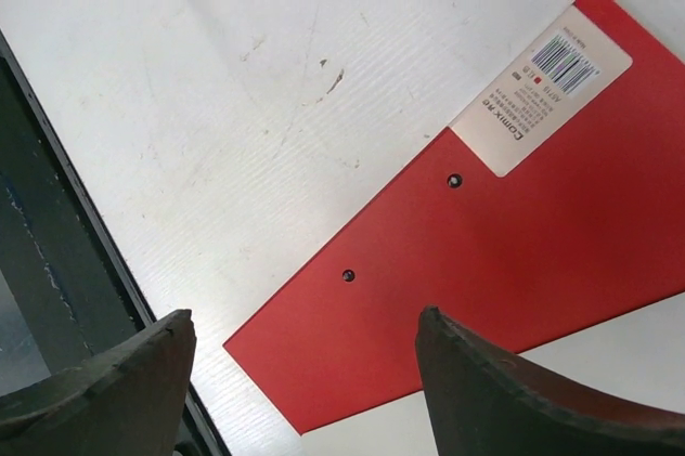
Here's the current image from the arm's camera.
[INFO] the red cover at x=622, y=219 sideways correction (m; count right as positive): 0.161
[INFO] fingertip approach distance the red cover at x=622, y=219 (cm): 8.7
